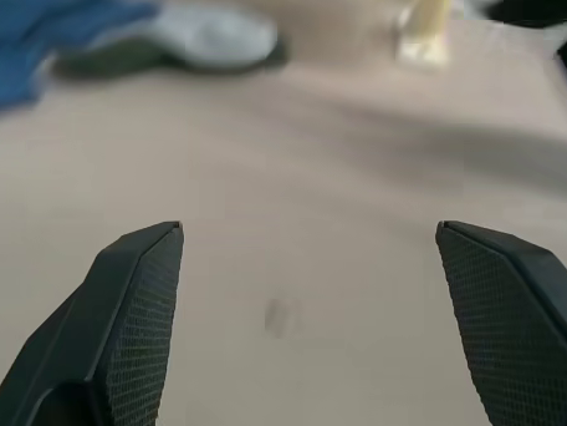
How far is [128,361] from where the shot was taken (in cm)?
6.7

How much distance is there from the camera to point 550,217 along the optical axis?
0.859ft

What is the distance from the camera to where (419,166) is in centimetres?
28.2

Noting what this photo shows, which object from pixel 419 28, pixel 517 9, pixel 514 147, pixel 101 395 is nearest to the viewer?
pixel 101 395

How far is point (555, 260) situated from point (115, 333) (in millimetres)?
66

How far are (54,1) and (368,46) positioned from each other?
0.263 metres

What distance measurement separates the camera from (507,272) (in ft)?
0.251

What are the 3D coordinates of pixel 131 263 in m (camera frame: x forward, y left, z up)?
(0.076, 0.024, -0.008)

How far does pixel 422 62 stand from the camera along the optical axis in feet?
1.405

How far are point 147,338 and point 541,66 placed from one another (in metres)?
0.506

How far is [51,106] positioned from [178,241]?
223 millimetres

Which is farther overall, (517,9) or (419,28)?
(419,28)

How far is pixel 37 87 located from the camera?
0.288 meters

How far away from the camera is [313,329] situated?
179 millimetres

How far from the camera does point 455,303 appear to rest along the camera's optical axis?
99mm

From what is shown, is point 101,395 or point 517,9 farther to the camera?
point 517,9

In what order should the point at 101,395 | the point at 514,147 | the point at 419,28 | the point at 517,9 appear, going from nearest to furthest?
the point at 101,395 → the point at 517,9 → the point at 514,147 → the point at 419,28

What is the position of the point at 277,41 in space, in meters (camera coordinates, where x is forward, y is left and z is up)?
(0.377, 0.005, 0.133)

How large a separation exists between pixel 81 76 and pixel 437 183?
0.227 metres

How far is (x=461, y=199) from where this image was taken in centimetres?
26.1

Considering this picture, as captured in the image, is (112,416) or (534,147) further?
(534,147)

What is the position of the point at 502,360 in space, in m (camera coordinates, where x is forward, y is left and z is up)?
(0.077, -0.034, -0.023)
